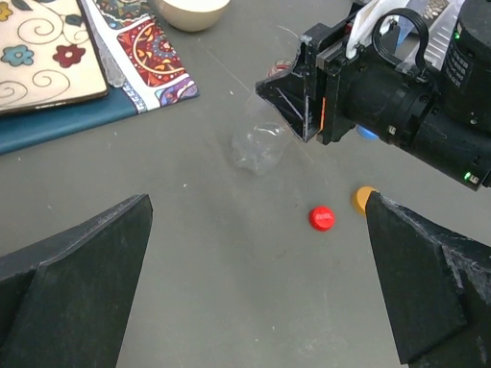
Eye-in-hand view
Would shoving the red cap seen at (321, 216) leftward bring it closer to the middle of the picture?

yes

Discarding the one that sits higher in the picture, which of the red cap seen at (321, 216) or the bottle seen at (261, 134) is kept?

the red cap

